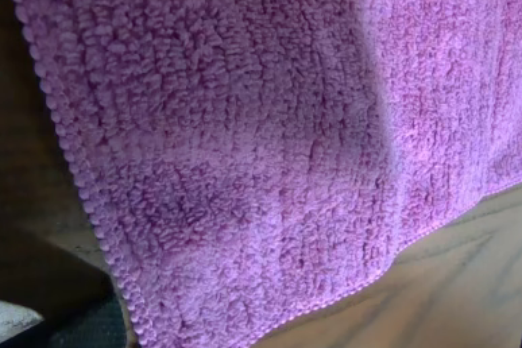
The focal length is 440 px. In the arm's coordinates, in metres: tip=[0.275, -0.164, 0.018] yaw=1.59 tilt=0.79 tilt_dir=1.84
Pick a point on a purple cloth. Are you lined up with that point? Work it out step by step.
Purple cloth: pixel (317, 77)
Where the gripper would land if it went straight down: (244, 274)
Offset right in the picture ≈ 0.021 m
Offset up in the picture ≈ 0.049 m
Picture right, in the arm's axes = (cos(yaw), sin(yaw)) = (cos(1.59), sin(1.59)) = (-0.019, 1.000)
Picture up, in the arm's axes = (-sin(yaw), cos(yaw)) = (-1.000, -0.019)
Move = offset right × picture right + offset up × picture up = 0.021 × (-0.019, 1.000) + 0.049 × (-1.000, -0.019) = (-0.049, 0.020) m
New position = tip + move = (0.275, -0.164) + (-0.049, 0.020) = (0.226, -0.144) m
Length of the move = √((-0.049)² + 0.020²) = 0.053 m
Lined up (within 0.02 m)? 0.053 ≥ 0.02, so no
